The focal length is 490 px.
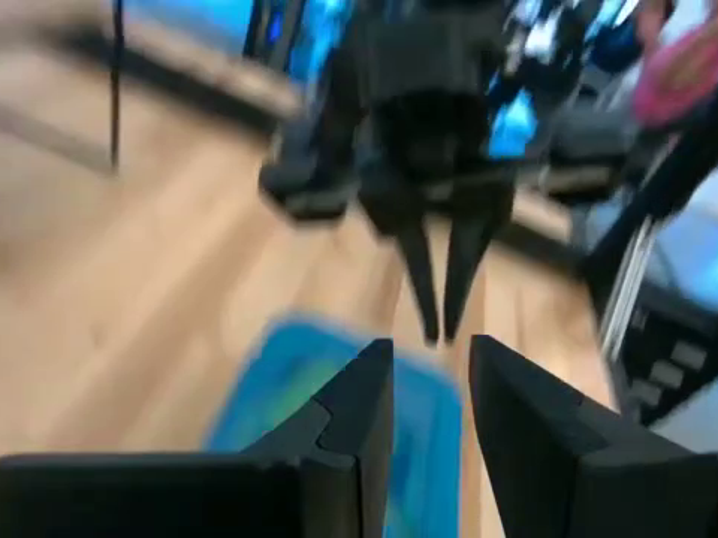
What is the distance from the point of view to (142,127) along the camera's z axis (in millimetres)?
529

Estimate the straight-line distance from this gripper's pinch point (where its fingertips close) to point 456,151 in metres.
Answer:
0.14

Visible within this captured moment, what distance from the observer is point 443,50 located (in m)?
0.19

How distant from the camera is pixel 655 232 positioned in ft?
1.77

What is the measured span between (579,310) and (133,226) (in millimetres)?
486

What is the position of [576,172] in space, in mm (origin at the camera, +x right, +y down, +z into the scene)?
(104, -46, 225)

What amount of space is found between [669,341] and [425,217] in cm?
54.1

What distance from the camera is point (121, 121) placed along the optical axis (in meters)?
0.52

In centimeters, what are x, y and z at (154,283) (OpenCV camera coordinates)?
(-15.5, 1.1, 37.7)

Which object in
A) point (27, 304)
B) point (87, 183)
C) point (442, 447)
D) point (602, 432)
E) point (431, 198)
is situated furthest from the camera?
point (87, 183)

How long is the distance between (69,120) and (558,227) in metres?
0.61

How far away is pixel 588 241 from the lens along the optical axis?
2.195 feet

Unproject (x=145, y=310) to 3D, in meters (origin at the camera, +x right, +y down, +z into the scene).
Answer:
(-0.153, 0.030, 0.357)

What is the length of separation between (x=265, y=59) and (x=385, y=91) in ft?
8.03

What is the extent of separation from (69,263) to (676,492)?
15.85 inches

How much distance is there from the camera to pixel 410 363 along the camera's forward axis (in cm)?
33.1

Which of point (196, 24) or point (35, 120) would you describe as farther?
point (196, 24)

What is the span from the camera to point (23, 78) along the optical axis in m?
0.52

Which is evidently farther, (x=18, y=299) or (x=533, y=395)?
(x=18, y=299)

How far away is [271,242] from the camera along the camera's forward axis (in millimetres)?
461

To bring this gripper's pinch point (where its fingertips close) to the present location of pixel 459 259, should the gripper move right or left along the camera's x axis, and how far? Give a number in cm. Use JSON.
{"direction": "right", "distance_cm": 3.4}

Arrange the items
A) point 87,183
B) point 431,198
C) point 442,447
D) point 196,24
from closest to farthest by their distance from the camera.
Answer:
point 431,198 → point 442,447 → point 87,183 → point 196,24

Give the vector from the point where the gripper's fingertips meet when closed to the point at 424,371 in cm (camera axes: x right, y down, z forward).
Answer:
(2.8, 5.0, 22.0)

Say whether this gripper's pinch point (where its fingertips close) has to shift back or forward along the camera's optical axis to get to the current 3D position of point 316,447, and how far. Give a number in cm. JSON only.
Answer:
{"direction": "back", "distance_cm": 4.9}

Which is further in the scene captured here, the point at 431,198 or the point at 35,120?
the point at 35,120

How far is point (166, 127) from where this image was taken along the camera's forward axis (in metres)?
0.55

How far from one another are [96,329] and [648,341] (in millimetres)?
633
